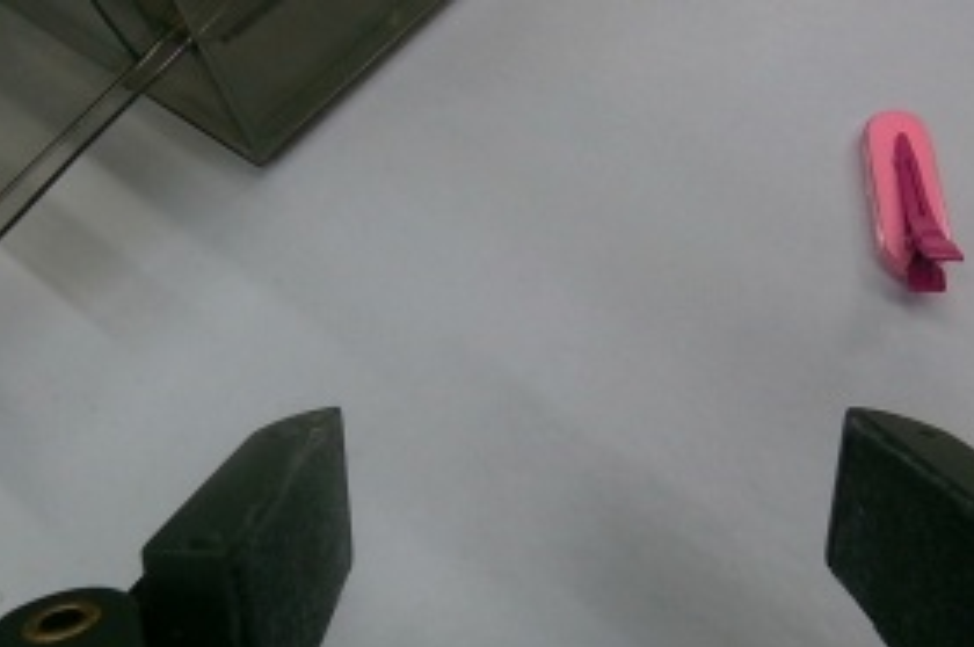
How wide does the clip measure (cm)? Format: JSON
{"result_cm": 1.6}

